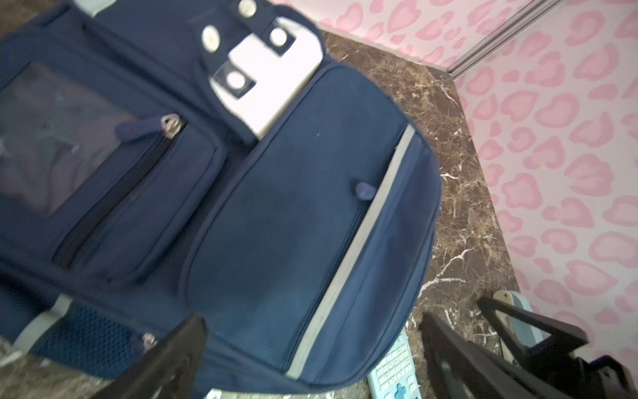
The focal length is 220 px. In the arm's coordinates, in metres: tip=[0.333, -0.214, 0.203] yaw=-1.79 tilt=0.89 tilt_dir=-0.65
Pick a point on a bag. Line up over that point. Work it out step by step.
Bag: at (220, 180)
Spot straight below the gripper: (262, 309)
Error right in the picture ≈ -0.035 m
Error up in the picture ≈ 0.085 m
Picture right, in the arm's axes = (cos(yaw), sin(yaw)) = (cos(-1.79), sin(-1.79)) = (-0.217, -0.976)
Picture up, in the arm's axes = (-sin(yaw), cos(yaw)) = (0.976, -0.217)
Move = error right * picture right + error up * picture up = -0.035 * (-0.217, -0.976) + 0.085 * (0.976, -0.217) = (0.091, 0.016) m
Target = tip + move = (0.333, -0.214) + (0.091, 0.016) = (0.424, -0.198) m
Distance to move = sqrt(0.091^2 + 0.016^2) = 0.092 m
Already lined up (within 0.02 m)? 0.092 >= 0.02, so no
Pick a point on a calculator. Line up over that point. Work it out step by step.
Calculator: at (393, 377)
Spot straight below the gripper: (262, 309)
Error right in the picture ≈ 0.228 m
Error up in the picture ≈ -0.107 m
Picture right, in the arm's axes = (cos(yaw), sin(yaw)) = (cos(-1.79), sin(-1.79)) = (-0.217, -0.976)
Picture up, in the arm's axes = (-sin(yaw), cos(yaw)) = (0.976, -0.217)
Move = error right * picture right + error up * picture up = 0.228 * (-0.217, -0.976) + (-0.107) * (0.976, -0.217) = (-0.154, -0.199) m
Target = tip + move = (0.333, -0.214) + (-0.154, -0.199) = (0.179, -0.413) m
Distance to move = sqrt((-0.154)^2 + (-0.199)^2) = 0.252 m
Already lined up (within 0.02 m)? 0.252 >= 0.02, so no
